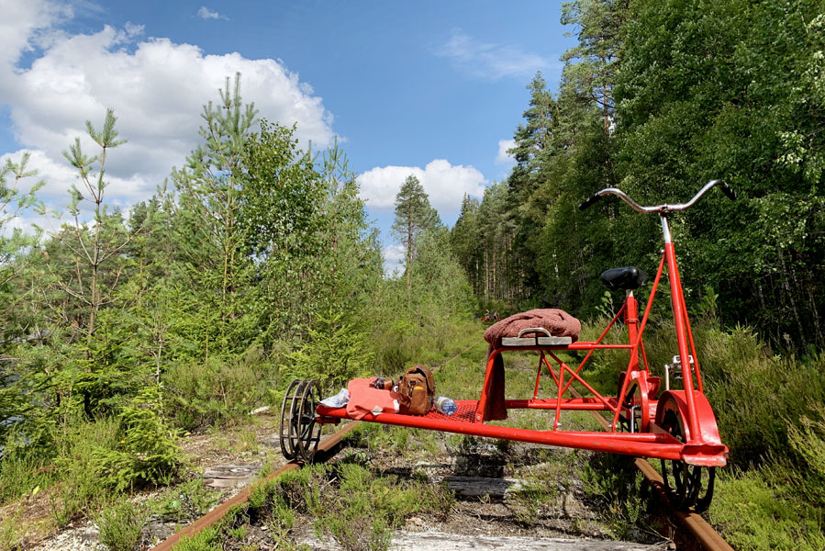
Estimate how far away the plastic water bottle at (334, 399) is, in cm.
361.3
